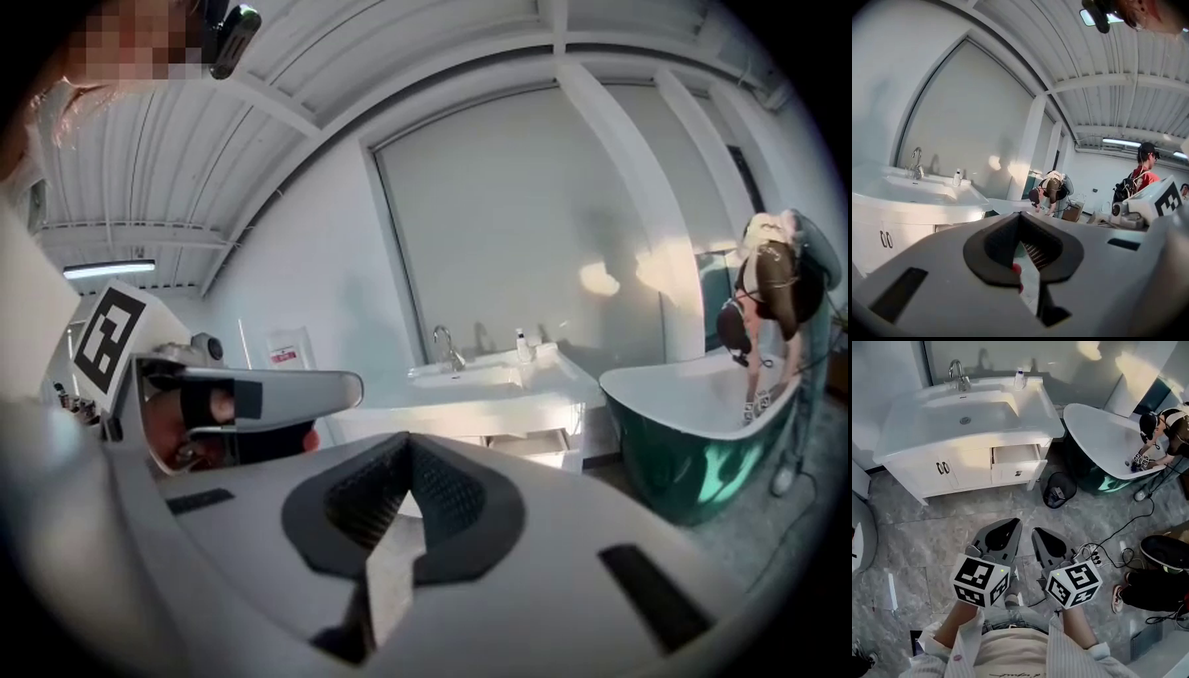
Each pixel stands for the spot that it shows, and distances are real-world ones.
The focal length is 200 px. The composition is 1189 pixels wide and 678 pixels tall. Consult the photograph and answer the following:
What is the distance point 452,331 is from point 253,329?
2.090 metres

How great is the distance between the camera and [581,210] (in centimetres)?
77.8

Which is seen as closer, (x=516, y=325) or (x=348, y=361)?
(x=516, y=325)

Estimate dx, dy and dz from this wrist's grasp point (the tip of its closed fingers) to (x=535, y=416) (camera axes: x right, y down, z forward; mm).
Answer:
(346, 168, 406)

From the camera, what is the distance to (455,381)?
0.932 m

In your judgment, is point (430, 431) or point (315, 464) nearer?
point (315, 464)

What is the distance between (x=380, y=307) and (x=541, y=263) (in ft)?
3.018

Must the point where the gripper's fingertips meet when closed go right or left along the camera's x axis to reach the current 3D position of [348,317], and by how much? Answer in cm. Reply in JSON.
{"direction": "left", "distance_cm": 44.3}

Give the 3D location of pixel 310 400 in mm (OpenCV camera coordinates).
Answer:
(-55, 31, 93)

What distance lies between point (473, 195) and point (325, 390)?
1278 millimetres

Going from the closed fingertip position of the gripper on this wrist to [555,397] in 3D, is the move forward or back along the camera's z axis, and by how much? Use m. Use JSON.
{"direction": "forward", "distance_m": 0.342}

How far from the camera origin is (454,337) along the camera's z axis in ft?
3.747

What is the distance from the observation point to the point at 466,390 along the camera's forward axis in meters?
0.887

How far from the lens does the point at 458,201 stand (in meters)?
1.015

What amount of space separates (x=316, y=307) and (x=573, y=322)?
162.7 cm

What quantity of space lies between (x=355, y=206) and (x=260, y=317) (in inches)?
58.68

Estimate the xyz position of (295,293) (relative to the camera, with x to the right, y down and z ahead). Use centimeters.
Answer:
(-99.6, -37.8, 144.0)

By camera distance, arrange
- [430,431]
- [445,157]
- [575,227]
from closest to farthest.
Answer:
1. [430,431]
2. [575,227]
3. [445,157]

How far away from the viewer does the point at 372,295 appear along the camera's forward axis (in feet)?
3.795

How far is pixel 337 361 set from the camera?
1.346m

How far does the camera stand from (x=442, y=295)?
1134mm

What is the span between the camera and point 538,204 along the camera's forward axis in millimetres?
859

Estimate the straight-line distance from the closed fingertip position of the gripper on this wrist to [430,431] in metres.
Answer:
0.602

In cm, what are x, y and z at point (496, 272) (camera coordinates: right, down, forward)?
(41.5, -36.6, 100.6)

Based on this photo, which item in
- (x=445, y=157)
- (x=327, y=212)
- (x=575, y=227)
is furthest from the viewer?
(x=327, y=212)

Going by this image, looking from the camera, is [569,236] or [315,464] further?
[569,236]

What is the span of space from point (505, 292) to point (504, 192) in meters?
0.569
